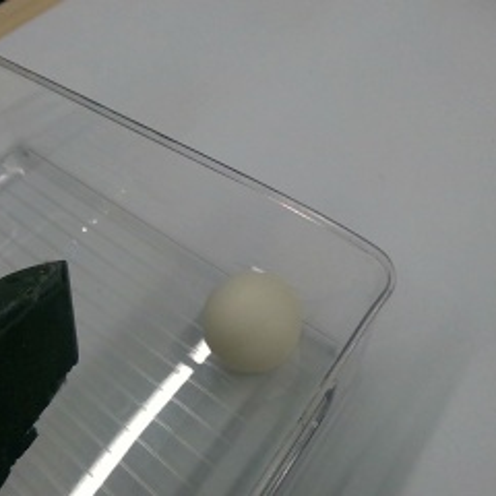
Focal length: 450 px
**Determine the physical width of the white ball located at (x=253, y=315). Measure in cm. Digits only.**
4.0

